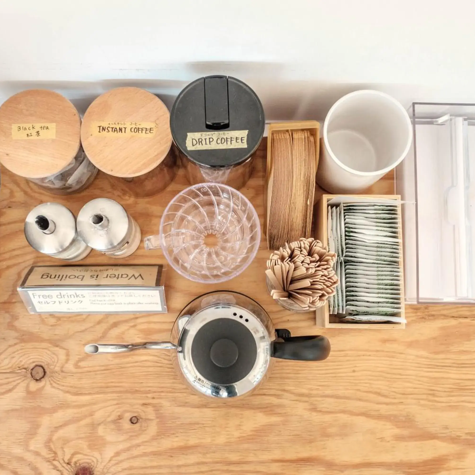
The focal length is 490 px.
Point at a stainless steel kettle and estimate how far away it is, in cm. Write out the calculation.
Position in the image: (228, 344)
Endpoints: (87, 346), (328, 346)
Size in pixels = 328 − 87 = 241 px
Real size ≈ 26.0 cm
Distance = focal length × real size / size in pixels = 490 × 26.0 / 241 = 52.9 cm
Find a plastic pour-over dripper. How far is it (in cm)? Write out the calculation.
Position in the image: (208, 233)
Endpoints: (144, 245), (259, 223)
Size in pixels = √((259 − 144)² + (245 − 223)²) = 117 px
Real size ≈ 14.3 cm
Distance = focal length × real size / size in pixels = 490 × 14.3 / 117 = 59.9 cm
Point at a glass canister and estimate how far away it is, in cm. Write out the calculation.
Position in the image: (218, 130)
Endpoints: (215, 75), (219, 182)
Size in pixels = √((219 − 215)² + (182 − 75)²) = 107 px
Real size ≈ 10.9 cm
Distance = focal length × real size / size in pixels = 490 × 10.9 / 107 = 49.9 cm
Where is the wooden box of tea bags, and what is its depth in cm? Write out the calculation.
Position in the image: (363, 260)
Endpoints: (356, 196), (369, 327)
Size in pixels = √((369 − 356)² + (327 − 196)²) = 132 px
Real size ≈ 15.1 cm
Distance = focal length × real size / size in pixels = 490 × 15.1 / 132 = 56.1 cm
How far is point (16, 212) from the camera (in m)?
0.625
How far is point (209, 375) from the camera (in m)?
0.519
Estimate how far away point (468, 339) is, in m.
0.593
